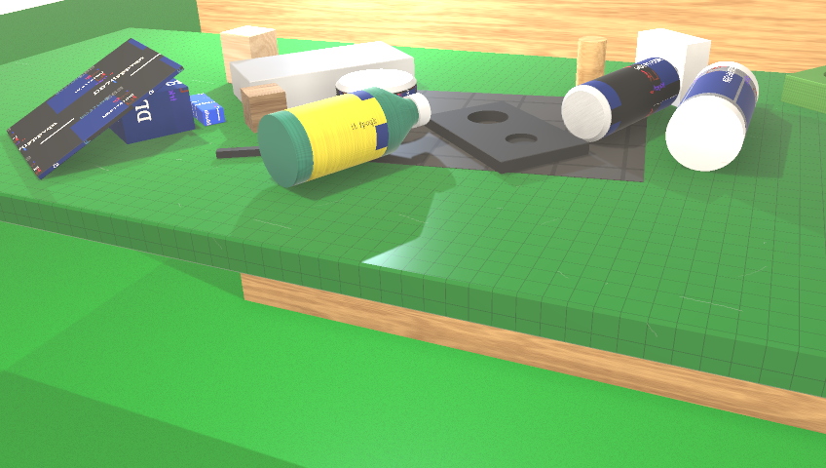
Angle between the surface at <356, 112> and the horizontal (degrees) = 44
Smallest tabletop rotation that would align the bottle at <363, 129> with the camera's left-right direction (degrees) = 40
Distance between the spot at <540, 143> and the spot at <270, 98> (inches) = 11
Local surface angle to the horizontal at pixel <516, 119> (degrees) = 0
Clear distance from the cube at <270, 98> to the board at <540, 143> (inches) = 5
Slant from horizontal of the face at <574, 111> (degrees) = 90
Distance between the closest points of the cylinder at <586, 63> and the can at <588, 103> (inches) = 2
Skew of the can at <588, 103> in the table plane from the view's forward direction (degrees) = 46
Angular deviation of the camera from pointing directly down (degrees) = 63
